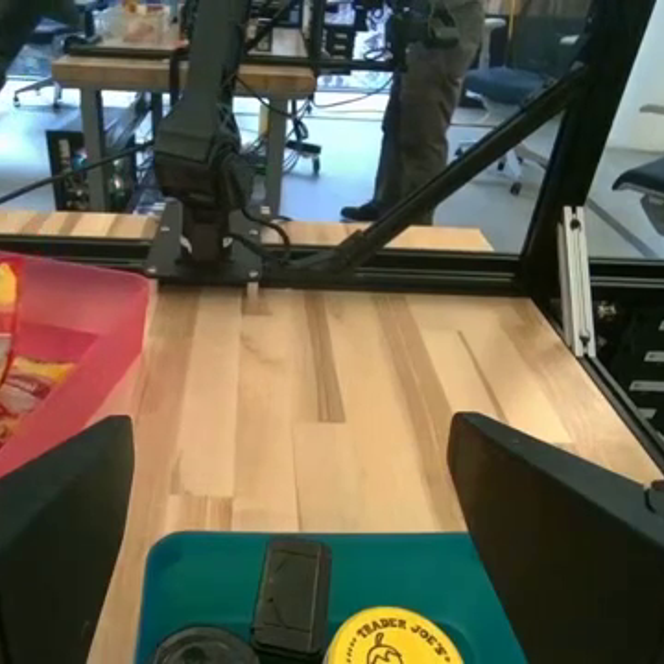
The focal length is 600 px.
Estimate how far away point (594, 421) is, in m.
0.488
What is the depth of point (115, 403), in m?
0.488
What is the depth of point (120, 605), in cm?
34.0
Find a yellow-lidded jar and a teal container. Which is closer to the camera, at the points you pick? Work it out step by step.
Yellow-lidded jar: at (388, 635), depth ≈ 21.5 cm
Teal container: at (417, 572), depth ≈ 31.5 cm
Depths: 21.5 < 31.5
Closer to the camera: yellow-lidded jar
